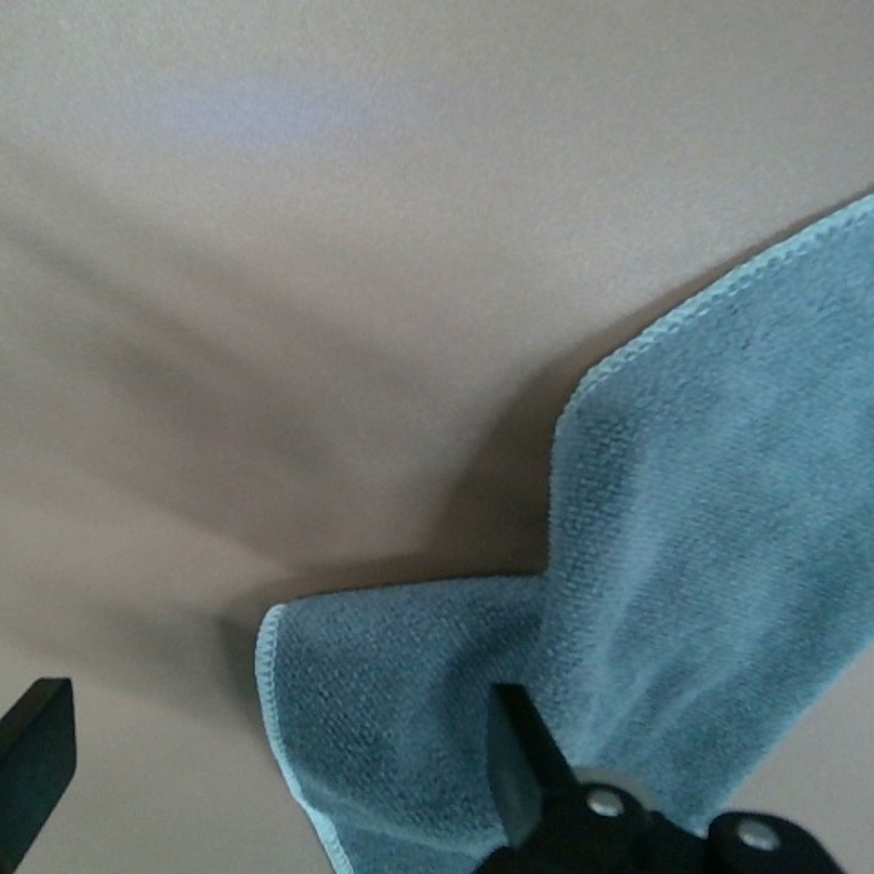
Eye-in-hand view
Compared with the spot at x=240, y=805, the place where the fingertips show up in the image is higher.
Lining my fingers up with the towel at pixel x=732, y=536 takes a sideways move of 12.1 cm to the right.
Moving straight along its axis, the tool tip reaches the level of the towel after 3.2 cm.
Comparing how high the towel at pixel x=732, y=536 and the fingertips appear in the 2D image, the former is higher.
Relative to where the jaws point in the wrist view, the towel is 2.9 cm up.
